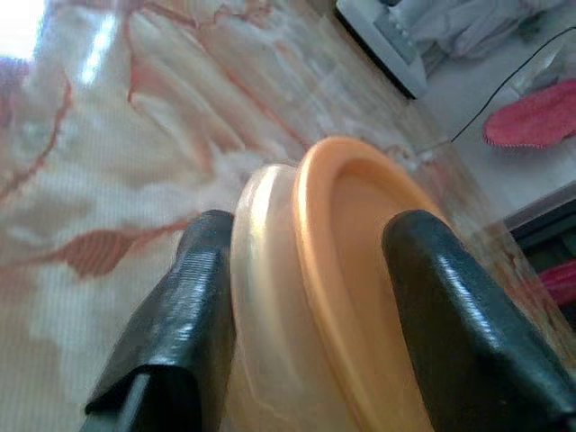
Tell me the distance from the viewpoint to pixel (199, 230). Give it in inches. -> About 3.7 inches.
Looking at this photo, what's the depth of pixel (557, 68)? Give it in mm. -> About 717 millimeters.
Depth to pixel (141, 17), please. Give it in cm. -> About 20.5 centimeters.
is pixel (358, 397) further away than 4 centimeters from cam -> Yes.
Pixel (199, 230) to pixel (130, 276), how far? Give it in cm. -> About 4.2 centimeters.
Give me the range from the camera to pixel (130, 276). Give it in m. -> About 0.121 meters.
